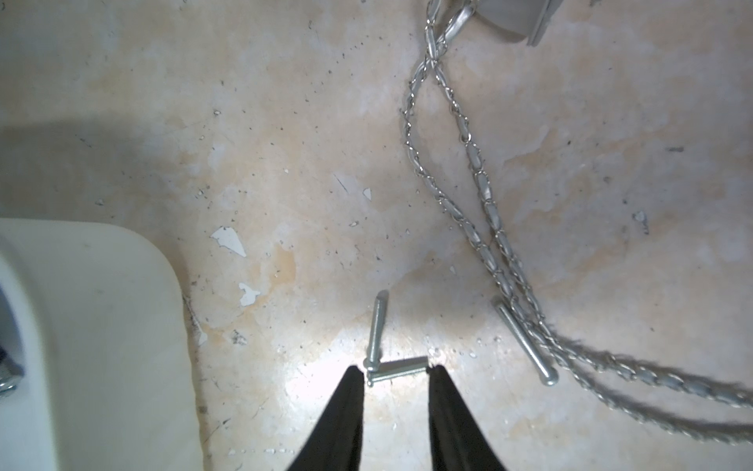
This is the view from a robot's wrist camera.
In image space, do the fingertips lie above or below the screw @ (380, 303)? below
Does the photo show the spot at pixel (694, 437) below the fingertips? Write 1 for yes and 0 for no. 1
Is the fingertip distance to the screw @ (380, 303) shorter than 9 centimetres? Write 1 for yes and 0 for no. 1
